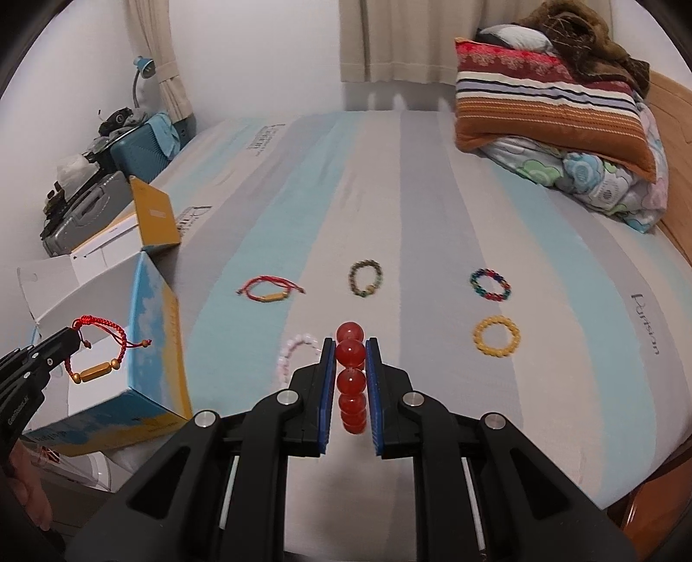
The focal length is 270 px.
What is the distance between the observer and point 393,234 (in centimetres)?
47.1

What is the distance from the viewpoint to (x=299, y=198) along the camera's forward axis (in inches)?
23.13

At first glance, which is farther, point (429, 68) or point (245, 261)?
point (429, 68)

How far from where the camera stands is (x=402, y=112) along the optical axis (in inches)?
37.50

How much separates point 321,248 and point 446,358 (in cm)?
27.2

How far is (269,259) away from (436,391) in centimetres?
33.5

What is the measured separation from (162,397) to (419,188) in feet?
2.07

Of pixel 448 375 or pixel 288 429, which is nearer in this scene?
pixel 288 429

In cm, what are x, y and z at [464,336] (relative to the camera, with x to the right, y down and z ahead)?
(14.4, 7.2, 32.2)

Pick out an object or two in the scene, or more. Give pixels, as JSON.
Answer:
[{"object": "red bead bracelet", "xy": [351, 381]}]

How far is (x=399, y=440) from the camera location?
0.06 m

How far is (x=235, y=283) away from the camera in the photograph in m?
0.41

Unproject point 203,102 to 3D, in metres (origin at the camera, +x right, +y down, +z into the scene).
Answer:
(-0.769, -0.921, 0.973)

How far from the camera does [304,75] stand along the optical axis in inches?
35.67

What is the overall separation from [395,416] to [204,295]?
417 millimetres

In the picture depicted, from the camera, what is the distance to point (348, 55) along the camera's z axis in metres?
0.76

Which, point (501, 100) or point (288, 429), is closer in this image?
point (288, 429)

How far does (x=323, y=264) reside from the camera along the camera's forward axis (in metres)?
0.42
